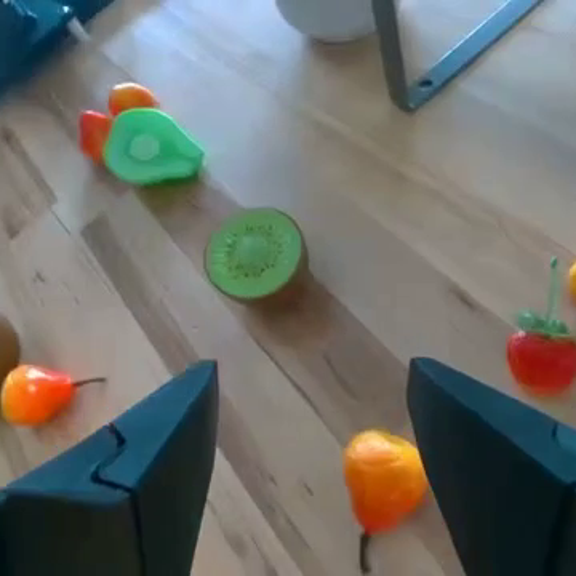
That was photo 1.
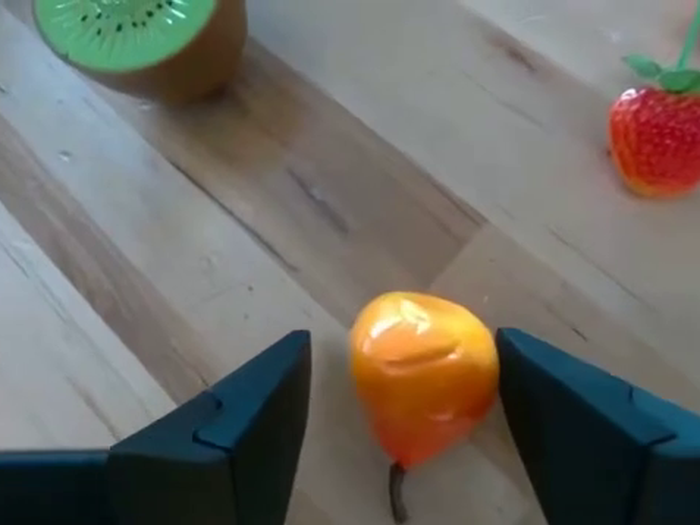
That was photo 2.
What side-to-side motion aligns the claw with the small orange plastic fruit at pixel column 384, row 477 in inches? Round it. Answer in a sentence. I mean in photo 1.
To be in line with the small orange plastic fruit at pixel column 384, row 477, the fingertips should slide 1 inch to the right.

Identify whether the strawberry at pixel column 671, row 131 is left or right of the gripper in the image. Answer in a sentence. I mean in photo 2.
The strawberry at pixel column 671, row 131 lies to the gripper's right.

